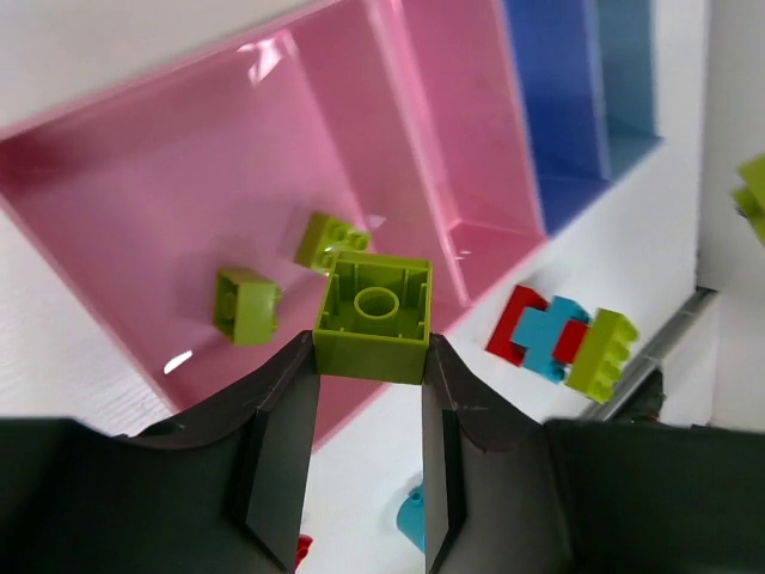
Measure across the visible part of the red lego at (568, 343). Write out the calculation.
Physical span ≈ 3.3 cm
Endpoints: (560, 361), (579, 322)
Apparent span = √((579 − 560)² + (361 − 322)²) = 43 px
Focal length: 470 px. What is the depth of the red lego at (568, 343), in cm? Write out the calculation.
Distance from the camera = focal length × physical span / apparent span = 470 × 3.3 / 43 = 36.1 cm
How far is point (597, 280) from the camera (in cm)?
48.9
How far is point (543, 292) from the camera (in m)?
0.43
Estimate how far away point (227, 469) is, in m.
0.07
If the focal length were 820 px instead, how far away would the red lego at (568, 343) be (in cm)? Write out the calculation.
Distance from the camera = focal length × physical span / apparent span = 820 × 3.3 / 43 = 62.9 cm
